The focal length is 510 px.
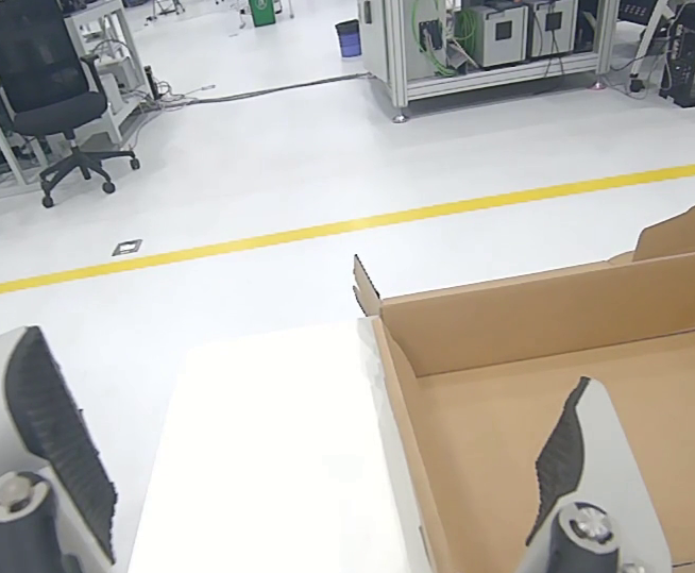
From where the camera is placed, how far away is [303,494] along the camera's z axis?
1.144 ft

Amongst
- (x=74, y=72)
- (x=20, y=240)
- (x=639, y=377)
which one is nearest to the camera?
(x=639, y=377)

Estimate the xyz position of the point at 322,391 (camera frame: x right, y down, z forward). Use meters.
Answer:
(-0.021, 0.091, 0.435)

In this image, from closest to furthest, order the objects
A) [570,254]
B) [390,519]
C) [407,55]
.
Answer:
1. [390,519]
2. [570,254]
3. [407,55]

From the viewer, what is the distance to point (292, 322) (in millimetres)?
1700

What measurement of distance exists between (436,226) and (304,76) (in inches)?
99.49

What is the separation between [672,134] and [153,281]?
8.115 feet

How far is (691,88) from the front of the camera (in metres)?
2.878

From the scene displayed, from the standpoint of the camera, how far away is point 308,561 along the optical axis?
306mm

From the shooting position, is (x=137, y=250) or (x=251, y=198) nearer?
(x=137, y=250)

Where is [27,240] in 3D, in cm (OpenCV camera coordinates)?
(-164.9, -24.7, 251.1)

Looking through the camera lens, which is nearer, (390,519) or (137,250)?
(390,519)

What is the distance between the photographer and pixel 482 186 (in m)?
2.352

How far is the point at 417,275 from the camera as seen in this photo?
184.6 cm

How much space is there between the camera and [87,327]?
1799 millimetres

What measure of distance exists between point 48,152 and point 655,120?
358.7 centimetres

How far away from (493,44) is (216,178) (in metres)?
1.734

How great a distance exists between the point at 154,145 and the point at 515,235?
2546mm

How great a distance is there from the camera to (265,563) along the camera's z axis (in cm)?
30.6

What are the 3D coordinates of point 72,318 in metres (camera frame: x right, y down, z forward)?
(-1.055, 0.115, 1.865)

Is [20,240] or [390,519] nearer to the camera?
[390,519]

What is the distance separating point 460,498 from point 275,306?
1.494 meters

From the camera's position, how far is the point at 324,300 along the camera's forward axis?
5.853 ft
